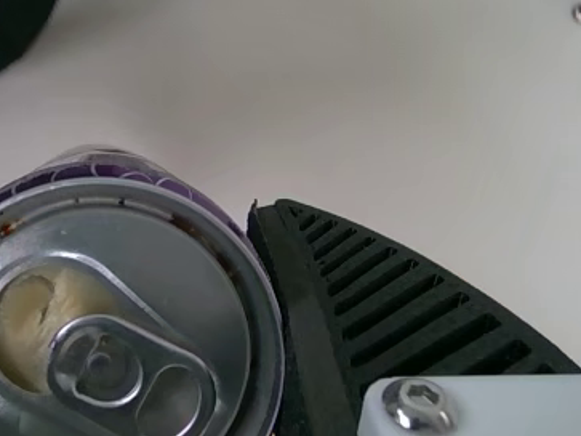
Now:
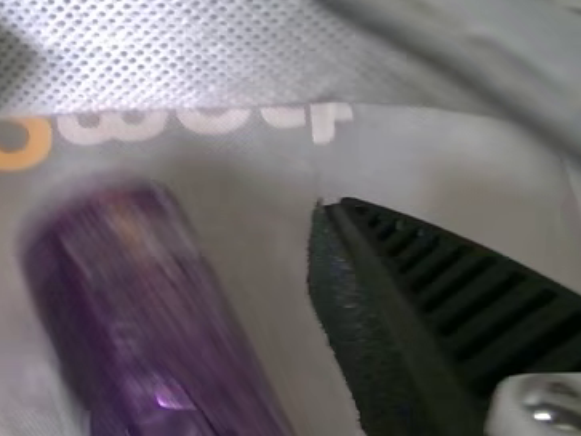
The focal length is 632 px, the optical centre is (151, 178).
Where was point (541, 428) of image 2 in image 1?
on the gripper
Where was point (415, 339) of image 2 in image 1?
on the gripper
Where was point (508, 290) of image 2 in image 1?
on the gripper
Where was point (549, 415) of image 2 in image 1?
on the gripper
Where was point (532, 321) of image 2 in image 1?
on the gripper
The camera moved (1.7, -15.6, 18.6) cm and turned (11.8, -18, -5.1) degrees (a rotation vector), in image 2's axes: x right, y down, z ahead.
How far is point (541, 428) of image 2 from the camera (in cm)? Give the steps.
Same point in image 1: it moves with the camera, so can't triangulate
Depth by eye ≈ 6.1 cm
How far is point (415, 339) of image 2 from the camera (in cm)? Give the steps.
Same point in image 1: it moves with the camera, so can't triangulate
Depth by eye ≈ 7.9 cm
